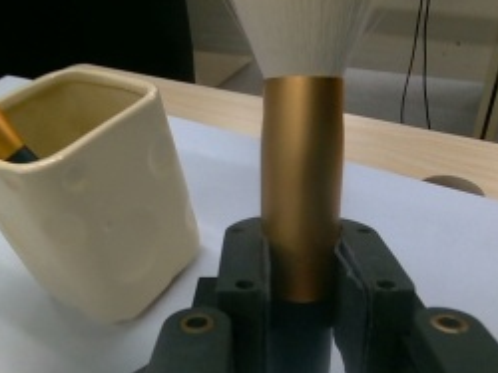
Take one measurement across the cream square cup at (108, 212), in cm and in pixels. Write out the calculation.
True span ≈ 13.0 cm
Edge pixels: (30, 84), (158, 293)
Span in pixels = √((158 - 30)² + (293 - 84)²) = 245 px
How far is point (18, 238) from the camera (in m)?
0.211
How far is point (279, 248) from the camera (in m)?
0.081
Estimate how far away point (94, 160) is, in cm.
17.9
